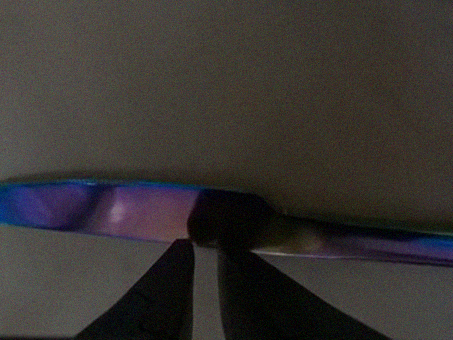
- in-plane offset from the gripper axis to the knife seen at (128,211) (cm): left 2.2, then up 0.7
